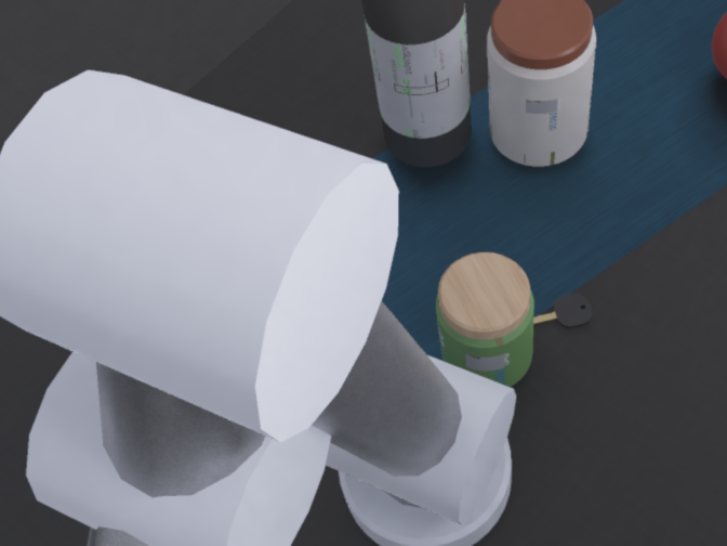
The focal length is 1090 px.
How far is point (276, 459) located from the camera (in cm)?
45.1

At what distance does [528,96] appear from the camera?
2.727ft

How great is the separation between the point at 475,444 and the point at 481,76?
1.396 feet

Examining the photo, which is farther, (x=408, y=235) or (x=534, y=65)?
(x=408, y=235)

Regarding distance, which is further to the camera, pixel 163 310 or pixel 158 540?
pixel 158 540

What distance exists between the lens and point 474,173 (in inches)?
36.01

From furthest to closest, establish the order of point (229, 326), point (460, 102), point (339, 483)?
point (460, 102) > point (339, 483) > point (229, 326)

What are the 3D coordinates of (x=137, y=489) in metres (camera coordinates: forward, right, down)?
(0.444, -0.091, 0.088)

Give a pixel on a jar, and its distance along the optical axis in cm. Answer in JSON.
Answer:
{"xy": [486, 317], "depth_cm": 73.2}

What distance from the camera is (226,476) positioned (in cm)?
43.2

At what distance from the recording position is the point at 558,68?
809 mm

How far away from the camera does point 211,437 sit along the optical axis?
39.5 centimetres

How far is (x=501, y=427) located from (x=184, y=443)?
0.341 meters

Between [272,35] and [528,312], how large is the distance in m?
0.422

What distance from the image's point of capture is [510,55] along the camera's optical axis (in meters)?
0.808

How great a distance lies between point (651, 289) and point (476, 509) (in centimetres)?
23.4

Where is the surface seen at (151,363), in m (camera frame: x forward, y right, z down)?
(0.323, -0.062, 0.027)

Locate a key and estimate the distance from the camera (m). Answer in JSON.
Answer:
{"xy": [568, 311], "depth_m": 0.834}

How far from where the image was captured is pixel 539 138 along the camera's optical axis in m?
0.871
